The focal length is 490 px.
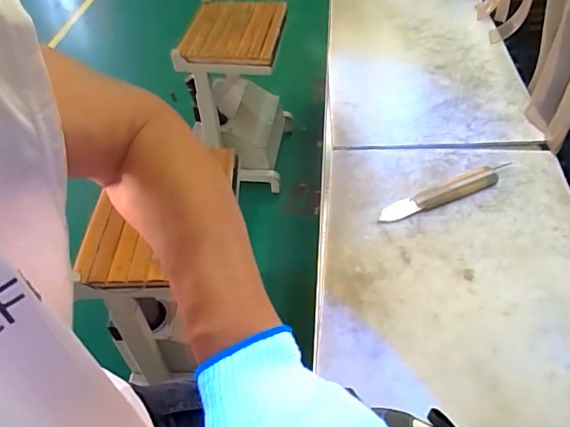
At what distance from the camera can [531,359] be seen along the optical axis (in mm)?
457

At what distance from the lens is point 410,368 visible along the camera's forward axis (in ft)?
1.496

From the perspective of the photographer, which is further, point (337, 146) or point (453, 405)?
point (337, 146)

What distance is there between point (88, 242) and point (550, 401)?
80.1cm

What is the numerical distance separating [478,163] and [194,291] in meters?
0.460

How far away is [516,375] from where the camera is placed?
0.448 m

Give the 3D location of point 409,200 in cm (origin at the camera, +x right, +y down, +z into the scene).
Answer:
(15.3, -1.6, 59.8)

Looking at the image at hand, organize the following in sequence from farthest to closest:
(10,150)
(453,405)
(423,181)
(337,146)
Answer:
(337,146)
(423,181)
(453,405)
(10,150)

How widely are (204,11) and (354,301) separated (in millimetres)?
1361

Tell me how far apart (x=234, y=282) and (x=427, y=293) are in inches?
10.23

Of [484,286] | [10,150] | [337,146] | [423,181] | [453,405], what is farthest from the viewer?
[337,146]

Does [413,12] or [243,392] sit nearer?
[243,392]

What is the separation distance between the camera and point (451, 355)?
0.466 m

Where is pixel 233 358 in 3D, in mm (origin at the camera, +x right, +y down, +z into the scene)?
(-33, 92, 310)

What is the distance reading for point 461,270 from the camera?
0.533m

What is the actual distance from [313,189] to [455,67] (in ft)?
3.049

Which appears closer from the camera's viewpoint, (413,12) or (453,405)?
(453,405)

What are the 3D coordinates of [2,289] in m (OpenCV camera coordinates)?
(-0.158, 0.042, 0.272)

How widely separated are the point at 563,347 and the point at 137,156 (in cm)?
42.3

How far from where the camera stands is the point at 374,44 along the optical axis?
35.47 inches

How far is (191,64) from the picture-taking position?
1.412 m

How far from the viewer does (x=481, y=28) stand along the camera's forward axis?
892 mm

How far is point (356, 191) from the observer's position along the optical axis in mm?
634
